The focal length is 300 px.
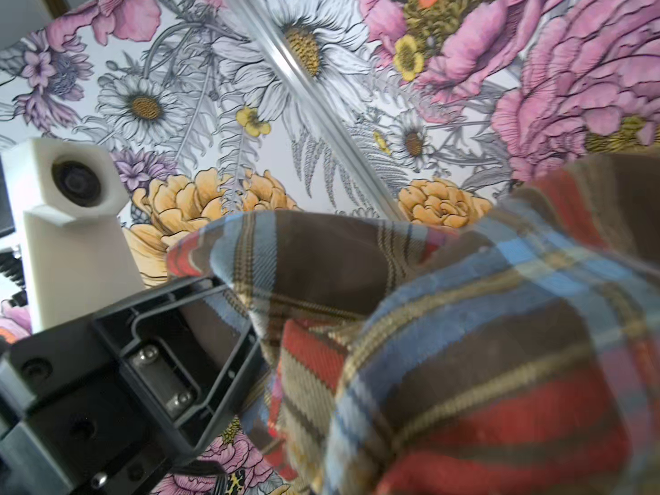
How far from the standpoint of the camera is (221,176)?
25.17 inches

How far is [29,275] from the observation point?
126 millimetres

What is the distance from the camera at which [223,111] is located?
641 mm

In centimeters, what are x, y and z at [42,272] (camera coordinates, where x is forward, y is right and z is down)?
(12.8, -11.4, 0.9)

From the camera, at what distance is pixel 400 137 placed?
635 mm

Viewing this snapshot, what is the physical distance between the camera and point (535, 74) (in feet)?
1.310

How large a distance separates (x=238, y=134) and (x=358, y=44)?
11.20 inches

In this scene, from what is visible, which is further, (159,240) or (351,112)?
(351,112)

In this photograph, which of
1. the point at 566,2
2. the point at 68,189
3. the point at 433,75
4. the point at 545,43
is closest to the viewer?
the point at 68,189

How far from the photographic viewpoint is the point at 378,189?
2.548 ft

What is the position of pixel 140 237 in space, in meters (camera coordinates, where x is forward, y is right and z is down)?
(0.582, -0.344, -0.015)

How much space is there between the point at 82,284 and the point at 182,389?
6.3 cm

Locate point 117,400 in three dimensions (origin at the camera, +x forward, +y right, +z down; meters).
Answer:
(0.115, -0.079, 0.053)

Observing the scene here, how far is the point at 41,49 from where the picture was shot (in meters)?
0.532

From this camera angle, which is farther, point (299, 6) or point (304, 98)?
point (304, 98)

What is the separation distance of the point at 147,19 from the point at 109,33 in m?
0.068

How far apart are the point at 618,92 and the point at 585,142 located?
0.069m

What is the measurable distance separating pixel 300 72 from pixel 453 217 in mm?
453

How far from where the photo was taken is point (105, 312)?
11.8 cm

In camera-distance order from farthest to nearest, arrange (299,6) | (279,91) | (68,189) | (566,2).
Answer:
1. (279,91)
2. (299,6)
3. (566,2)
4. (68,189)

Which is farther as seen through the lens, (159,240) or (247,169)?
(247,169)

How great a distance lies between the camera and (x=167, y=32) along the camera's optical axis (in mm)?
603

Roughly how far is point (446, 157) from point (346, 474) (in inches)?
24.31
